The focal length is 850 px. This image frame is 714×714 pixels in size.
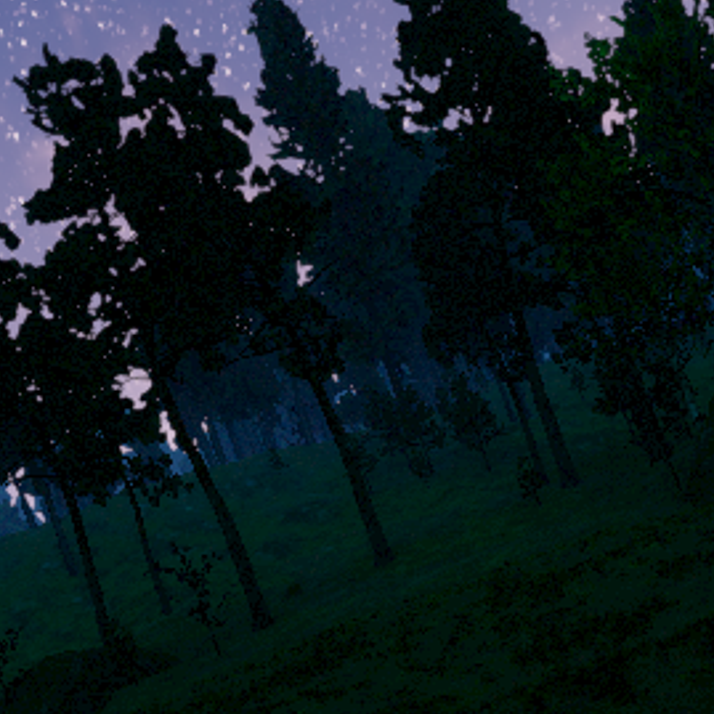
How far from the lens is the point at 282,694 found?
2896 cm

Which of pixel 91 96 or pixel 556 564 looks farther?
pixel 91 96

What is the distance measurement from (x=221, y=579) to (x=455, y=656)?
47.1 meters

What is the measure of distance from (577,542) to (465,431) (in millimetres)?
37051

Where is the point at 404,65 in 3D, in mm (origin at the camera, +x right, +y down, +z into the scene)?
(3685, -20260, 63417)

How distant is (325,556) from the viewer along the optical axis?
67427 millimetres

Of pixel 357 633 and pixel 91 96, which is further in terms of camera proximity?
pixel 91 96

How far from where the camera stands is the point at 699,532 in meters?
31.2

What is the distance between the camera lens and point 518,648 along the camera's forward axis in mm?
23028

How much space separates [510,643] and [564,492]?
115ft

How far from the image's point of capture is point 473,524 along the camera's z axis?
188 feet

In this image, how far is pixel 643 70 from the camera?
3809cm

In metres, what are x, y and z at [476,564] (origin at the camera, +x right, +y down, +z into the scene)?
(6.20, 10.72, 42.24)

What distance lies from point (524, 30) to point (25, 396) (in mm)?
42974

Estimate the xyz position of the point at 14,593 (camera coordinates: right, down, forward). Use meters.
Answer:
(-31.73, 22.41, 79.91)

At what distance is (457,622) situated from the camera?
30128 mm

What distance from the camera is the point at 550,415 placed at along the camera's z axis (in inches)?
2442

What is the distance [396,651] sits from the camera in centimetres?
2867

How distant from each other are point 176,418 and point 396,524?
24.2m

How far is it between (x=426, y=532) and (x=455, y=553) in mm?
8293
